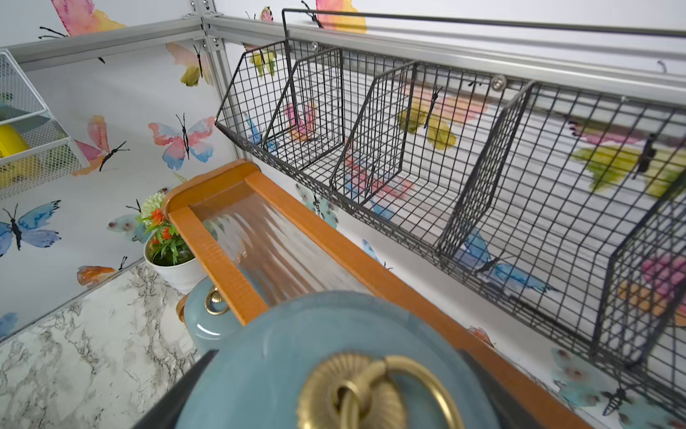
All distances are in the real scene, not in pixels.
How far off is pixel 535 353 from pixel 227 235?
0.445 m

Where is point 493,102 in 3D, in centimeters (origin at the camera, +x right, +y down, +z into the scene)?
(15.1, -10.5, 28.3)

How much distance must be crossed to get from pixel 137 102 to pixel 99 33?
116 mm

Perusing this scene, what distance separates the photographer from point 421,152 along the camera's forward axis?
37.2 centimetres

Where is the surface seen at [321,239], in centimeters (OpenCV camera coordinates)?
(-1.9, 2.0, 24.2)

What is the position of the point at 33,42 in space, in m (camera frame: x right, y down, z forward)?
(-0.484, -0.250, 0.399)

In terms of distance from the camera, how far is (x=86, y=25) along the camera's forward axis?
0.432 m

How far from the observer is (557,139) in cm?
25.9

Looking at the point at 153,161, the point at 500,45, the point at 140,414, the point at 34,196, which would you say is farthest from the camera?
the point at 153,161

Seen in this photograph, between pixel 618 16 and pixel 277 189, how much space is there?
310mm

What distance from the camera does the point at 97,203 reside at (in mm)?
548

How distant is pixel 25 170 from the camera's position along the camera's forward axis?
0.338 meters

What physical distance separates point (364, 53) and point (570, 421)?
1.146 ft

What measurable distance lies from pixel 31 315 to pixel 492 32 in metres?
0.905

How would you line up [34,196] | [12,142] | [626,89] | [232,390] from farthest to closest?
[34,196] > [12,142] > [626,89] > [232,390]

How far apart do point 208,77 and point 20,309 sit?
1.924 ft

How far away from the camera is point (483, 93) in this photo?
0.284m

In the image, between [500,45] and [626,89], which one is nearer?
[626,89]

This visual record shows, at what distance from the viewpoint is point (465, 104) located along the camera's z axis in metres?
0.307

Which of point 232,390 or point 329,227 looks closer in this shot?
point 232,390

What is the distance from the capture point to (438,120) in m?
0.335

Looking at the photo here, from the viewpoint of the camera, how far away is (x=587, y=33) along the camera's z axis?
0.228m
